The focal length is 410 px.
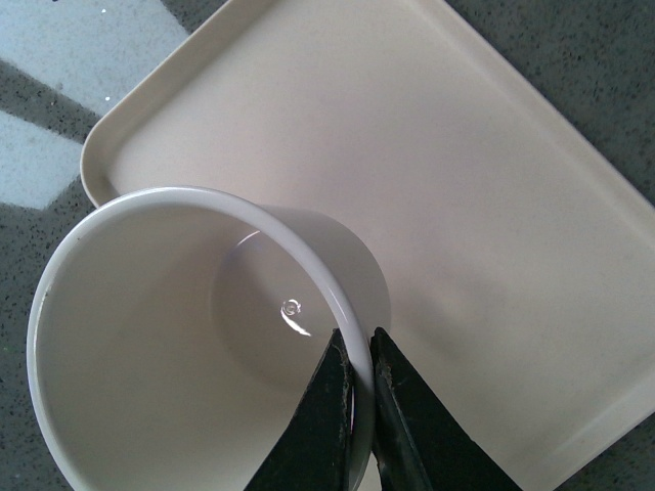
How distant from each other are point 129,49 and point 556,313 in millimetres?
289

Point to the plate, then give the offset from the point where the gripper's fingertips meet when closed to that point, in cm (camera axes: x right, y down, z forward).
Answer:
(481, 184), offset (7.4, -5.8, 11.6)

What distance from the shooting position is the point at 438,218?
21.8 centimetres

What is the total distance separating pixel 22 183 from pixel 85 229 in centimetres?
20.7

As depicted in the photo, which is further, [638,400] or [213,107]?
[213,107]

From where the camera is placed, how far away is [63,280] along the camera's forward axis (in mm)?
105

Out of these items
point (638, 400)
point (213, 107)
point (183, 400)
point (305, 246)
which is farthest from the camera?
point (213, 107)

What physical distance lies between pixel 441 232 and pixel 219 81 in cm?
15.5

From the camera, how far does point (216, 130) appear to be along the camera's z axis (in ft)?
0.774

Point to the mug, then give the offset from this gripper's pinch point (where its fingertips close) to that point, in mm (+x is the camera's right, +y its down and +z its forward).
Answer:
(165,349), offset (-68, 14, 49)

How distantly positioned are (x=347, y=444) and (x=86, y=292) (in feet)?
0.287

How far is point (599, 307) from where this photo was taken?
0.206m

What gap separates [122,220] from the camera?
98 millimetres

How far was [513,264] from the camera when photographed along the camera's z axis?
0.212 meters

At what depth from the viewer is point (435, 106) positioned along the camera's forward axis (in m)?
0.222

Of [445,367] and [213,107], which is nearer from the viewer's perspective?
[445,367]

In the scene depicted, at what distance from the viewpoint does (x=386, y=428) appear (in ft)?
0.243

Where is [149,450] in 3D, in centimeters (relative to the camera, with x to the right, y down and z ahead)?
(-5.3, 6.0, 12.1)

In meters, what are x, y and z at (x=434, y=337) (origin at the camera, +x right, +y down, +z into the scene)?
(0.056, 0.046, 0.214)
